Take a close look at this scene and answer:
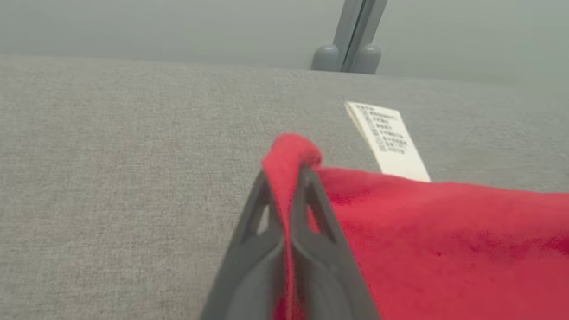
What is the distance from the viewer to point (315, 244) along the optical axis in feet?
0.261

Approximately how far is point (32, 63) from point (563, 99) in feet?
1.405

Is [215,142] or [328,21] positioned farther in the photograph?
[328,21]

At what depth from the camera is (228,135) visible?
0.242 metres

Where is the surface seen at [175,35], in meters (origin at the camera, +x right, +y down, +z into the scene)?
(-0.146, -0.168, 0.562)

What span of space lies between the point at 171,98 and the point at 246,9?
336 millimetres

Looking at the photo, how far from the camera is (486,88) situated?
1.182 feet

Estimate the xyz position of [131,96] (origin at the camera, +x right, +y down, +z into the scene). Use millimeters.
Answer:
(-94, -39, 260)

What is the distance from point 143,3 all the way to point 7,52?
184 millimetres

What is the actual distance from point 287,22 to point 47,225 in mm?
472

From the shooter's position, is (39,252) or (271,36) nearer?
(39,252)

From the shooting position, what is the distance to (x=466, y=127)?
29.6cm

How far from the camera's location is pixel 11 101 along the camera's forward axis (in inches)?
9.38

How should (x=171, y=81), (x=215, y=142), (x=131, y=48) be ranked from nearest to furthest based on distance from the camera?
1. (x=215, y=142)
2. (x=171, y=81)
3. (x=131, y=48)

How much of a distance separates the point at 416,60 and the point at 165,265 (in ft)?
2.016

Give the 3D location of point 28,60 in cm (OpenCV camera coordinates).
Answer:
(-17.0, -6.6, 27.9)

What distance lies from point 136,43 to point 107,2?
65 mm

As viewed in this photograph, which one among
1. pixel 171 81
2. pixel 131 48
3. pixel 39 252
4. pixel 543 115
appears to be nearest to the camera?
pixel 39 252

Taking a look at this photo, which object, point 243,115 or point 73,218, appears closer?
point 73,218

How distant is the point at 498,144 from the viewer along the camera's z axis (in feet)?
0.940

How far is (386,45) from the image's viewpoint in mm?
660

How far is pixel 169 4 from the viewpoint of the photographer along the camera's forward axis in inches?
20.86

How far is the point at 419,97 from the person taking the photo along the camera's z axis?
0.320 m
